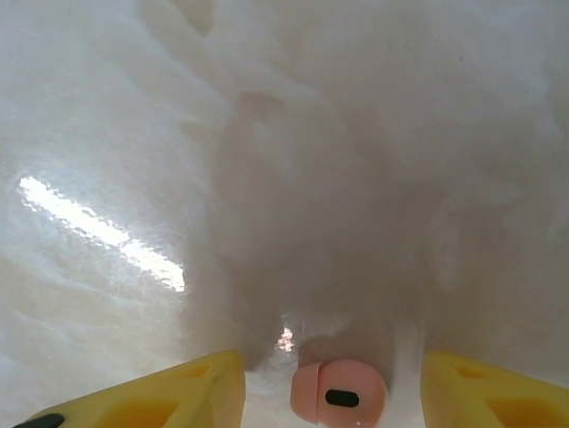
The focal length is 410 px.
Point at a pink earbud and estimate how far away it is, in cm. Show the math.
Pixel: (339, 394)
Opposite edges: (293, 411), (382, 411)
Apparent span = 382 − 293 = 89 px
True span ≈ 1.9 cm
Distance = focal length × true span / apparent span = 410 × 1.9 / 89 = 8.8 cm
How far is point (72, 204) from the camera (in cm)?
8.5
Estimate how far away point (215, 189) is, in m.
0.08
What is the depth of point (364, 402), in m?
0.09
